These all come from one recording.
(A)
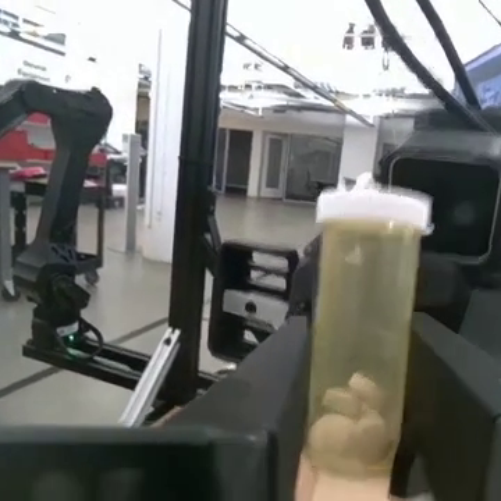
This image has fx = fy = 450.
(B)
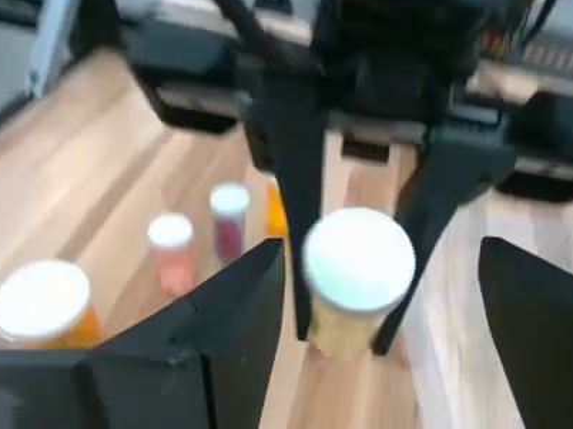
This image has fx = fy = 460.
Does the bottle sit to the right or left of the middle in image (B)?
Left
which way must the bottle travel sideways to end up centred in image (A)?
Left
